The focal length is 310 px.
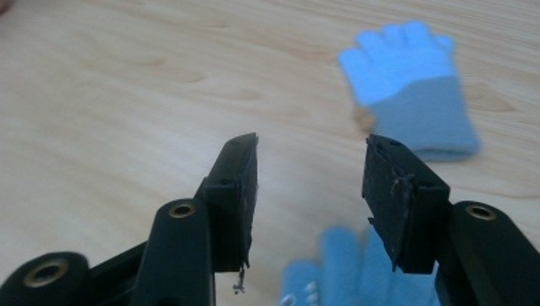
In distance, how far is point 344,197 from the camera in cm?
17.9

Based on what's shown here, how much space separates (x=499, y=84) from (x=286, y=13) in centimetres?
18.0

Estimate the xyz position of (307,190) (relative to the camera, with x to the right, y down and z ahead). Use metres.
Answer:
(0.023, 0.022, 0.183)

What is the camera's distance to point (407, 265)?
0.075 metres

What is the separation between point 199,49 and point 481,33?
23.4cm

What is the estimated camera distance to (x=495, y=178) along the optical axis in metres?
0.177

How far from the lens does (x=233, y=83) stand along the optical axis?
0.235 m

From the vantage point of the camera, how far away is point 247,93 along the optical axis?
22.8 centimetres

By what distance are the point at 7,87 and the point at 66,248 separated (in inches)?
6.33

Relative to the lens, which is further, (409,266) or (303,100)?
(303,100)

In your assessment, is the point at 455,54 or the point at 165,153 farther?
the point at 455,54

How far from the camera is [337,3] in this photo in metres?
0.280

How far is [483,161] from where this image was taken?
0.183m

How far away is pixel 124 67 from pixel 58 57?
0.211 ft

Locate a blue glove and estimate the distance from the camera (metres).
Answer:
(409,88), 0.202 metres

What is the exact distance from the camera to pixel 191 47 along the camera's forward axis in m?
0.261

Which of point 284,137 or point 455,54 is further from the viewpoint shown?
point 455,54

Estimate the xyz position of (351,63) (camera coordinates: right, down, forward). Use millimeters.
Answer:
(62, -68, 230)
